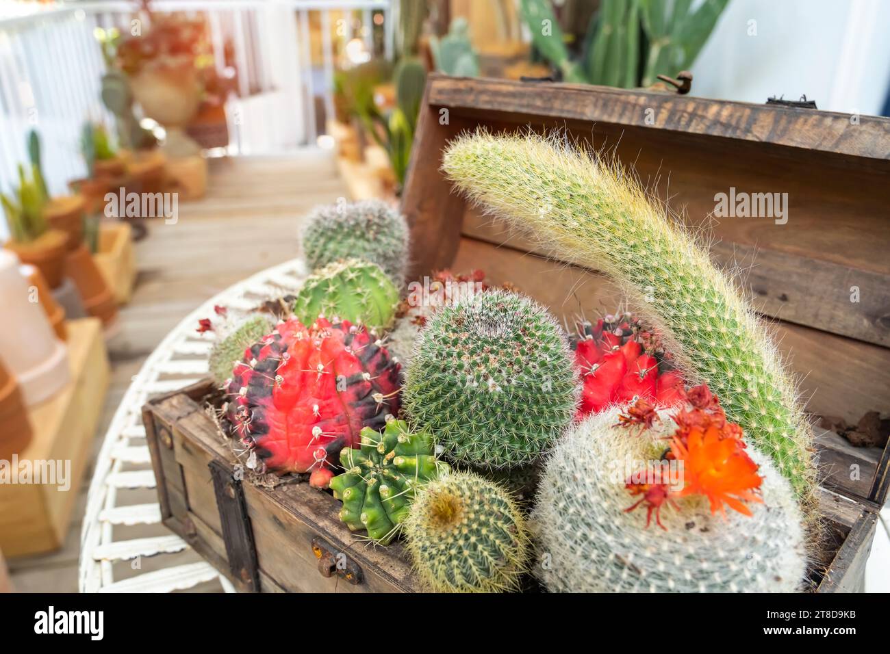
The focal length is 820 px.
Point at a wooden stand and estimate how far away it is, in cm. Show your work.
Pixel: (116, 260)
Edges: (112, 222), (123, 304)
Span in the image = √((123 − 112)² + (304 − 222)²) = 83 px
Real span ≈ 14.2 cm
Depth = focal length × real span / span in the image = 820 × 14.2 / 83 = 140.3 cm
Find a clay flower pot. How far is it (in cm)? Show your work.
Pixel: (91, 284)
Edges: (72, 250), (110, 322)
Span in the image = √((110 − 72)² + (322 − 250)²) = 81 px
Real span ≈ 12.9 cm
Depth = focal length × real span / span in the image = 820 × 12.9 / 81 = 130.6 cm
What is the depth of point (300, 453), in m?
0.648
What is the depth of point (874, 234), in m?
0.670
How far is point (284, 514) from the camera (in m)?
0.640
